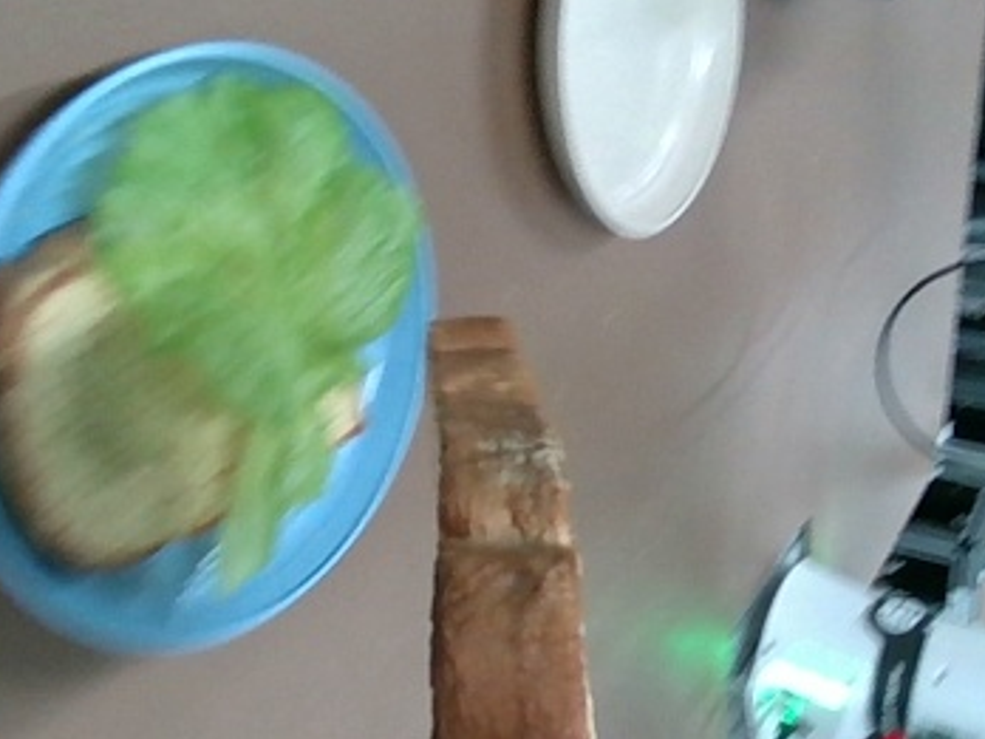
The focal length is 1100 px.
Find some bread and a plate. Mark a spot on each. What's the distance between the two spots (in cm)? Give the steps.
Bread: pixel (111, 443), depth ≈ 33.1 cm
Plate: pixel (638, 38), depth ≈ 56.0 cm
Difference across the image ≈ 26.6 cm
Depth difference = 56.0 - 33.1 = 22.9 cm
Total distance = √(difference across the image² + depth difference²) = √(26.6² + 22.9²) = 35.1 cm
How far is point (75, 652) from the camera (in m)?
0.37
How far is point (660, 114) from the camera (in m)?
0.59
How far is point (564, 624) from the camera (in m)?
0.13
